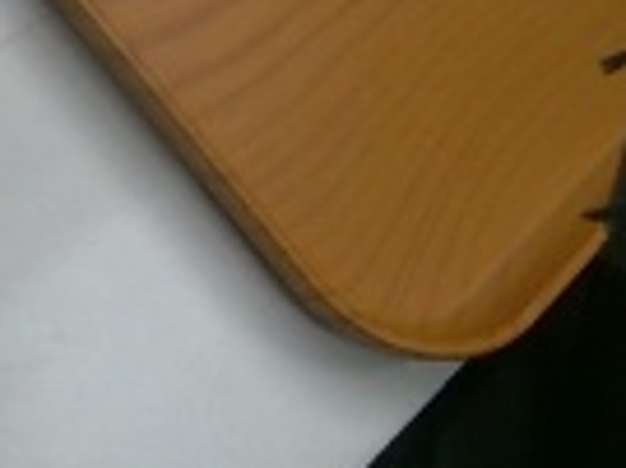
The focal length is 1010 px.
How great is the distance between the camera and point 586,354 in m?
0.266

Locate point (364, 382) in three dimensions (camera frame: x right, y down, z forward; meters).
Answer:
(0.008, 0.028, 0.206)

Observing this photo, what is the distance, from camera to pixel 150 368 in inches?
7.29

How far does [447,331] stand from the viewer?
0.212m

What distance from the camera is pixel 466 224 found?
227mm

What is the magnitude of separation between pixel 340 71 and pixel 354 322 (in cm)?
5.8

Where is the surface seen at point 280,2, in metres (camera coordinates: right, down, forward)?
(-0.007, -0.051, 0.223)

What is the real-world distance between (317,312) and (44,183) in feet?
0.189

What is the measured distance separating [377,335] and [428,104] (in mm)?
61

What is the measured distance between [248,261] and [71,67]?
0.053m

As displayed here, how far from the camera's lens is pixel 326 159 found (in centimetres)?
21.5

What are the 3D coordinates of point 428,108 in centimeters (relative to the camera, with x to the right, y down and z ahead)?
(2.4, -2.8, 23.3)

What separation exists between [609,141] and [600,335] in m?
0.047

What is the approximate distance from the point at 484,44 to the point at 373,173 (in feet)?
0.165

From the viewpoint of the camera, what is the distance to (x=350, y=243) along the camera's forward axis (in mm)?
211

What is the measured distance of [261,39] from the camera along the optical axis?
0.711 ft

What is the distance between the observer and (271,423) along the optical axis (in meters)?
0.194

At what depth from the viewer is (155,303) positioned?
0.190 metres
